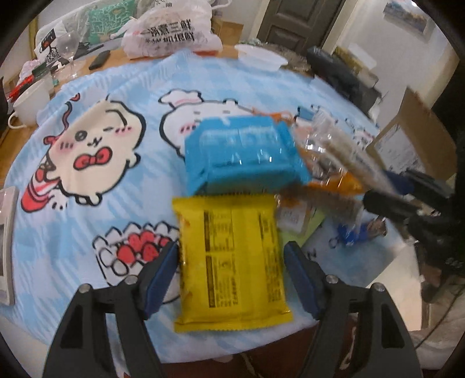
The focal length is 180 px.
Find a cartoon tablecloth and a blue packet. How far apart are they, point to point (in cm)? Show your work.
Cartoon tablecloth: pixel (96, 180), depth ≈ 13.3 cm
Blue packet: pixel (244, 154), depth ≈ 12.6 cm
Offset across the image ≈ 13.9 cm
Depth offset = 13.3 - 12.6 = 0.7 cm
Straight-line distance = √(offset across the image² + depth offset²) = √(13.9² + 0.7²) = 13.9 cm
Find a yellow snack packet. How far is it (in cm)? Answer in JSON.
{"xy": [232, 262], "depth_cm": 10.8}
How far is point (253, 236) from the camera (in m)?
0.12
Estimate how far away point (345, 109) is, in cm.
36.4
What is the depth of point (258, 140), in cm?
13.4
